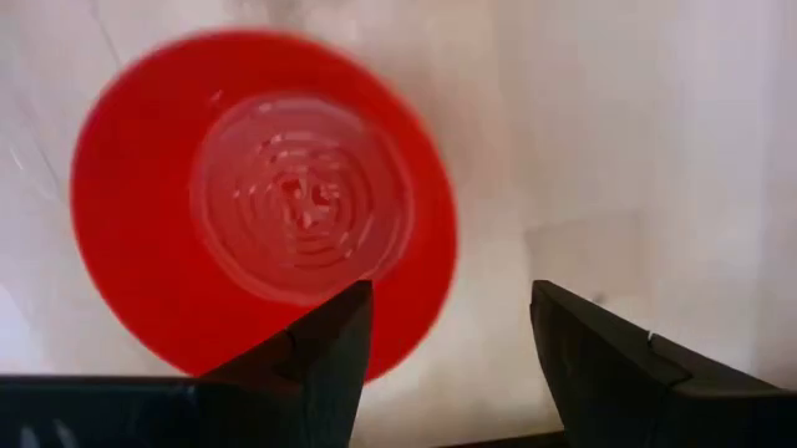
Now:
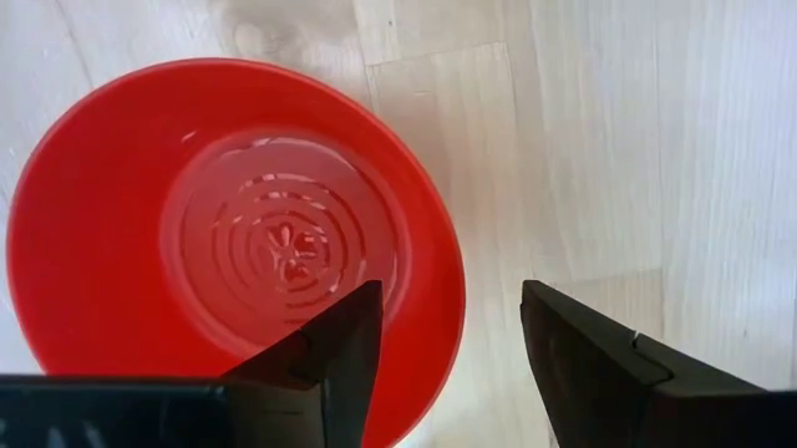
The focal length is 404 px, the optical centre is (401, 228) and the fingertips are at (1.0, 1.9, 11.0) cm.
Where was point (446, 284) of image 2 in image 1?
[443, 237]
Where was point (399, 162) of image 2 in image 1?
[406, 127]
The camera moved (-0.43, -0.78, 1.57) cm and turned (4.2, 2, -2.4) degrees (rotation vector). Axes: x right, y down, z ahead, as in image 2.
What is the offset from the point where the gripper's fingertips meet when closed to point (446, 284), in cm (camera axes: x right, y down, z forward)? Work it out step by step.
Same point in image 1: (443, 237)
Lens distortion: small
Without the rotation = (443, 237) rotated by (-4.2, -2, 2.4) degrees = (428, 268)
Shift in x = 428 - 446 = -18 px
Pixels from centre = 428 - 401 = 27 px
Depth = (focal length × move right - pixels from centre × move ahead) / shift = (404 × (-0.43) - 27 × 1.57) / (-18) = (-173.72 - 42.39) / (-18) = -216.11 / (-18) = 12.0 cm
Right of the camera = (x - centre x) × depth / focal length = (446 - 401) × 12.0 / 404 = 1.3 cm
Down from the camera = (y - centre y) × depth / focal length = (284 - 228) × 12.0 / 404 = 1.7 cm
Offset = (right, down, depth) - fingertips = (1.3, 1.7, 12.0) - (1.0, 1.9, 11.0) = (0.3, -0.2, 1.0) cm
Between the fingers? maybe
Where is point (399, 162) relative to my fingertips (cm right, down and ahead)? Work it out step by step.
Same point in image 1: (406, 127)
Lens distortion: small
Without the rotation = (406, 127) rotated by (-4.2, -2, 2.4) degrees = (395, 158)
Shift in x = 395 - 399 = -4 px, too small to triangulate
Depth by eye ≈ 13.0 cm
Right of the camera = (x - centre x) × depth / focal length = (399 - 401) × 13.0 / 404 = -0.1 cm
Down from the camera = (y - centre y) × depth / focal length = (162 - 228) × 13.0 / 404 = -2.1 cm
Offset = (right, down, depth) - fingertips = (-0.1, -2.1, 13.0) - (1.0, 1.9, 11.0) = (-1.1, -4.0, 2.0) cm
Between the fingers? no
